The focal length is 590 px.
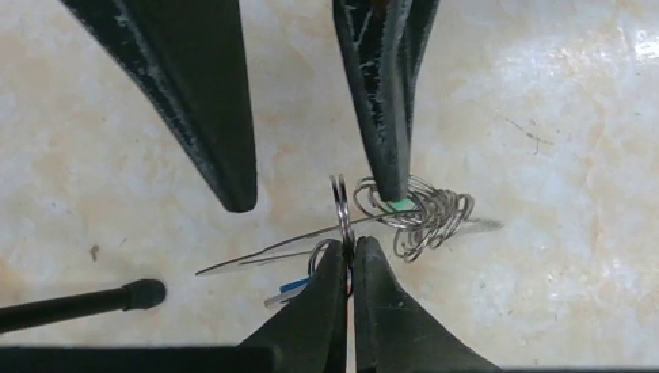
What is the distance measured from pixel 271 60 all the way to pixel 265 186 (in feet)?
0.273

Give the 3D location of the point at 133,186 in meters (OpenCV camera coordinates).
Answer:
(-0.129, 0.000, 0.393)

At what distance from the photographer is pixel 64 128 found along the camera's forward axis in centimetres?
40.5

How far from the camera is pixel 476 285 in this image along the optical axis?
35.1cm

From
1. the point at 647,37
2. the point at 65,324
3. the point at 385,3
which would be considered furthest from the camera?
the point at 65,324

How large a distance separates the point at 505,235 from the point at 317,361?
296mm

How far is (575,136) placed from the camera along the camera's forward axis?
1.145ft

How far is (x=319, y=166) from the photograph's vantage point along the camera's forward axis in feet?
1.225

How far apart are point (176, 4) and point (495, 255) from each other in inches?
10.87

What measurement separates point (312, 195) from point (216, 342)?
110mm

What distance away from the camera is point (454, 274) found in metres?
0.353

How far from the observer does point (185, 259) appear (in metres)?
0.382

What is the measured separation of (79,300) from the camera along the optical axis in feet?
1.086

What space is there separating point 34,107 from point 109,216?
96 mm

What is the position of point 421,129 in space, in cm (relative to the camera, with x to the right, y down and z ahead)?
(5.8, -3.6, 36.5)

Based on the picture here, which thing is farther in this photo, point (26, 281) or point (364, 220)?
point (26, 281)

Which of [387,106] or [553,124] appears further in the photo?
[553,124]

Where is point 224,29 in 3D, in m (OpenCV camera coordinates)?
(-0.025, -0.038, 0.142)

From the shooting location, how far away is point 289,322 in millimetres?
92

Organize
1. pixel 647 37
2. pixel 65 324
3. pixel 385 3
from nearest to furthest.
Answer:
pixel 385 3, pixel 647 37, pixel 65 324

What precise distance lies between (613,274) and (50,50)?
1.302ft

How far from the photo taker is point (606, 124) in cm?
34.7
